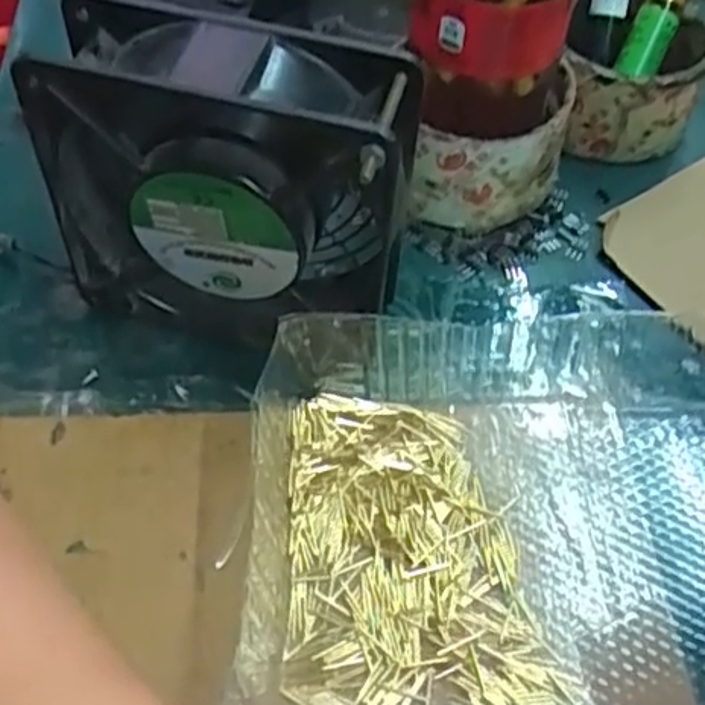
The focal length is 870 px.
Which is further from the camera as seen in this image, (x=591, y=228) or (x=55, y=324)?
(x=591, y=228)

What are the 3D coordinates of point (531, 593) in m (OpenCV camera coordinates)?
(0.057, 0.077, 0.282)

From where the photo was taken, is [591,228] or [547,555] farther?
[591,228]

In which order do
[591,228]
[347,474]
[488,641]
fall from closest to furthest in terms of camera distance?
[488,641]
[347,474]
[591,228]

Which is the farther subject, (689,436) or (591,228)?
(591,228)

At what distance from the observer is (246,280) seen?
0.305 m

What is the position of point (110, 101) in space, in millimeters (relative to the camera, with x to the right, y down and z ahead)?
(-73, -76, 259)

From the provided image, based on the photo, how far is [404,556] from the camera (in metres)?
0.288

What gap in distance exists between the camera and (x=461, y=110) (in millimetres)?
350

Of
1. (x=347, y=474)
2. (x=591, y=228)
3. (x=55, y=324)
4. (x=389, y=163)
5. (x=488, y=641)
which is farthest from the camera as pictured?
(x=591, y=228)

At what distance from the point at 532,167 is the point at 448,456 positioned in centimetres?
12.8

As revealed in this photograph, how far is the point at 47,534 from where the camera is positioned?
0.954 feet

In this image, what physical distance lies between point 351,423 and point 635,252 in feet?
0.500

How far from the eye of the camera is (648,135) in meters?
0.396

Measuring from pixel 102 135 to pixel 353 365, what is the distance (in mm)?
120

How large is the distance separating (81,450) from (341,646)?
0.116 m

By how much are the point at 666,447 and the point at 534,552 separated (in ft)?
0.209

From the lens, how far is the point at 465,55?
1.065ft

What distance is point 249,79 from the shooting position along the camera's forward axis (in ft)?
0.806

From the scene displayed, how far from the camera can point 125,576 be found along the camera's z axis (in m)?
0.286

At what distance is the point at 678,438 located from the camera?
0.314 meters

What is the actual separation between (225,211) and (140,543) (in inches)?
4.49

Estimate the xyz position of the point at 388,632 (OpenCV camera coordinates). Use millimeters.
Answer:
(11, 88, 276)
